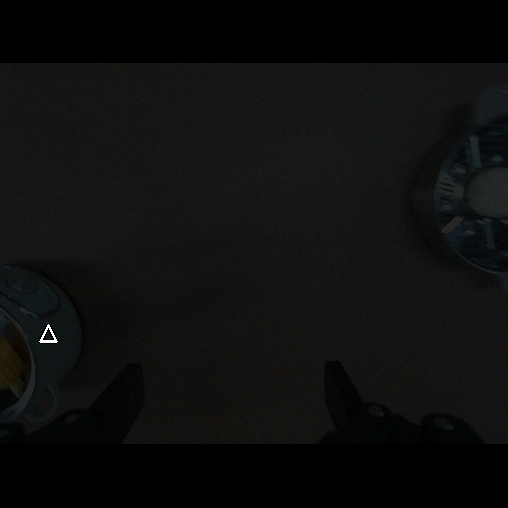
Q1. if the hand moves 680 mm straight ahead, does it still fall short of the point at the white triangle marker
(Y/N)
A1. N.

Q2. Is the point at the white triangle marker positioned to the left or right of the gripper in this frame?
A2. Left.

